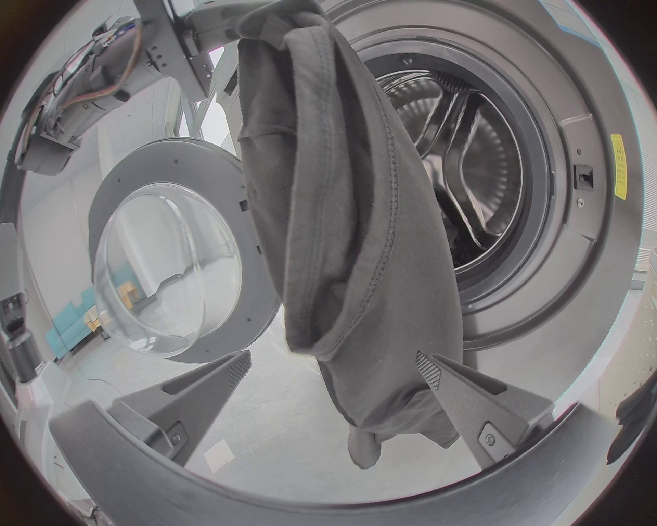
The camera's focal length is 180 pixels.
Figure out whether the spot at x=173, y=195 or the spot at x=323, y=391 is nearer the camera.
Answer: The spot at x=173, y=195
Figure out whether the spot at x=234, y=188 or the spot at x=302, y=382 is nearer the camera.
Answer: The spot at x=234, y=188
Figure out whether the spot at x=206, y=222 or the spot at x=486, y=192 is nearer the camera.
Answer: The spot at x=206, y=222
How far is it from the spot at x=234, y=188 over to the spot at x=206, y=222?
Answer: 2.8 inches
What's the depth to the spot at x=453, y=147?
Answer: 11.7 inches
